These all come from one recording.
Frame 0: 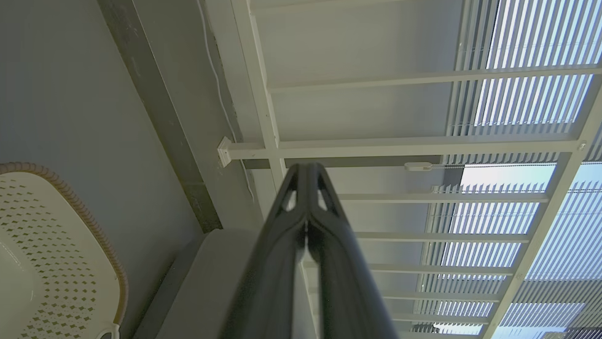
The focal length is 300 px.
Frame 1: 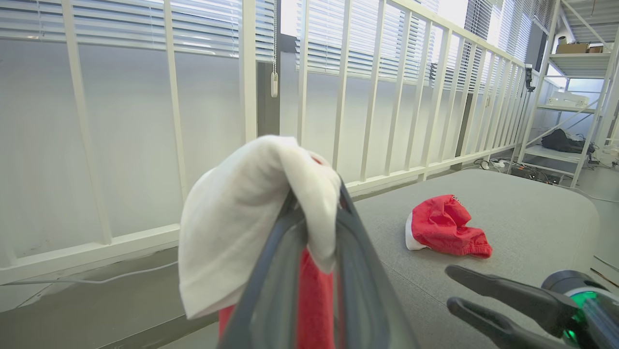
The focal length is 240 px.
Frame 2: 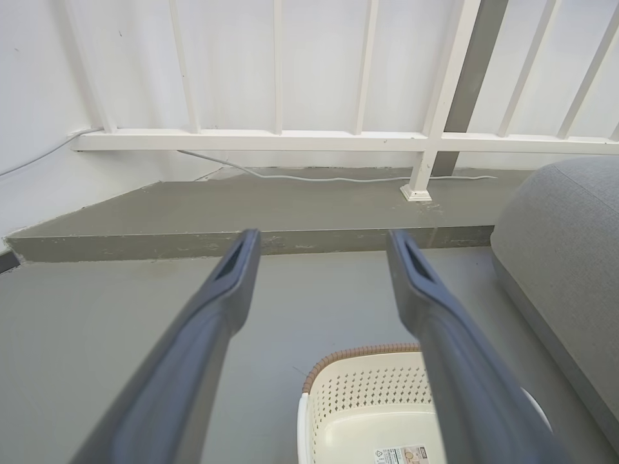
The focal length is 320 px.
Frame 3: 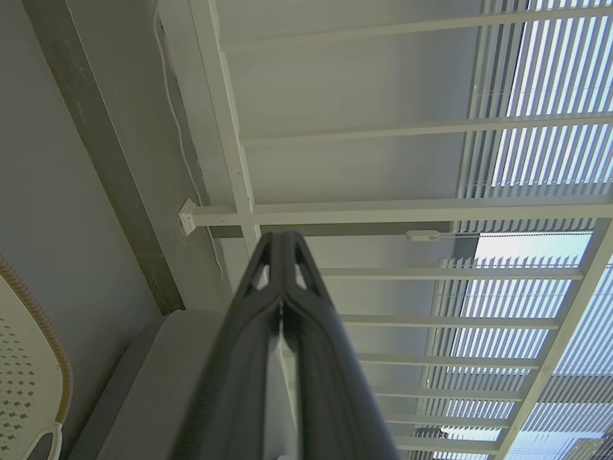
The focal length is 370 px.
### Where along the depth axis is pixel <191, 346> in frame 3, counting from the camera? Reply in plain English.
Pixel <191, 346> in frame 3 has a depth from the camera of 656mm.

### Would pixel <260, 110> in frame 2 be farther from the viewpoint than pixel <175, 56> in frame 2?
yes

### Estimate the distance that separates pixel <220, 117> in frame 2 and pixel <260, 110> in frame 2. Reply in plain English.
Measured point to point, pixel <220, 117> in frame 2 and pixel <260, 110> in frame 2 are 118mm apart.

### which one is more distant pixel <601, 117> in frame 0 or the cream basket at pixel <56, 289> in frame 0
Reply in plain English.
Of pixel <601, 117> in frame 0 and the cream basket at pixel <56, 289> in frame 0, the camera is farther from pixel <601, 117> in frame 0.

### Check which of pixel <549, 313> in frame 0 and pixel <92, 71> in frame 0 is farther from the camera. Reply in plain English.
Checking pixel <549, 313> in frame 0 against pixel <92, 71> in frame 0, the farther from the camera turns out to be pixel <549, 313> in frame 0.

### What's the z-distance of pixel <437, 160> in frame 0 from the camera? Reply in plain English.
The depth at pixel <437, 160> in frame 0 is 952mm.

